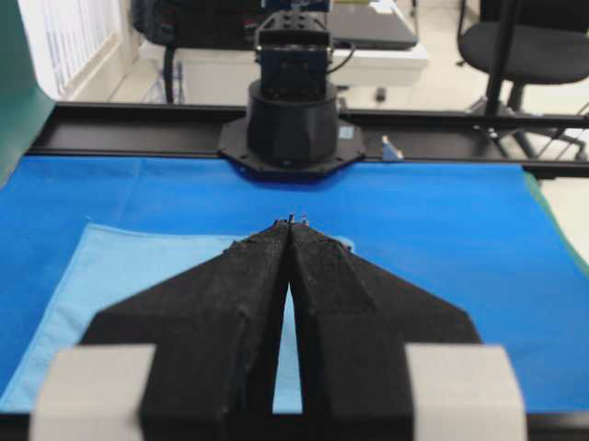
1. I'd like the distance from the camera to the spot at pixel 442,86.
about 2798 millimetres
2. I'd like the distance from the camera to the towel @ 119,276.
about 124 millimetres
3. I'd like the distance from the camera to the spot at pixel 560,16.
about 2182 millimetres
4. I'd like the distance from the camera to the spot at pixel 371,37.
about 1454 millimetres
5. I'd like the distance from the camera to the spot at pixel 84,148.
about 824 millimetres
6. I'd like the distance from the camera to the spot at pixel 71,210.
about 692 millimetres
